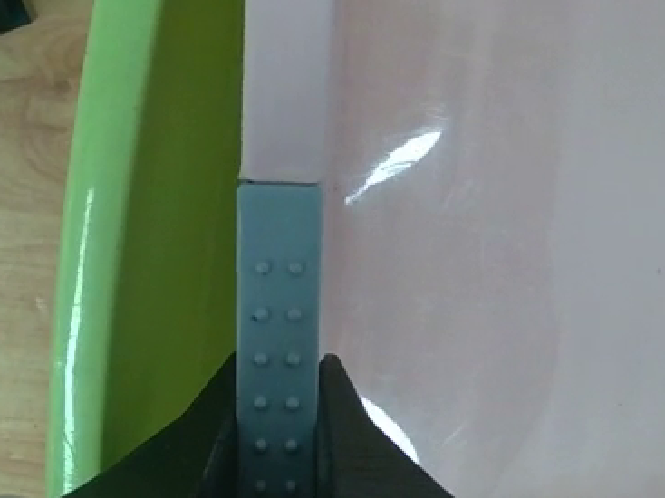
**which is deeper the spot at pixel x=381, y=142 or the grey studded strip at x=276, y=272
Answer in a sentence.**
Between the spot at pixel x=381, y=142 and the grey studded strip at x=276, y=272, the one lying at greater depth is the spot at pixel x=381, y=142.

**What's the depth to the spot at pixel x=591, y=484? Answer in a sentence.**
Looking through the camera, the spot at pixel x=591, y=484 is about 21cm away.

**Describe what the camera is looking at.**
A glossy green object with a rounded edge runs down the left side, with a wood-grain surface beyond it. A shiny, pale pinkish-white surface fills the right side. Down the middle is a pale strip above a blue-grey strip with rows of small bumps, with dark gripper parts at the bottom.

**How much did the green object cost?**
Can't tell from the photo.

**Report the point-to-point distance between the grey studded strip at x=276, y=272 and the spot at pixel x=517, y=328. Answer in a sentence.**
The estimated distance from the spot at pixel x=517, y=328 to the grey studded strip at x=276, y=272 is 12cm.

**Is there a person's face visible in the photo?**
No, there is no face in view.

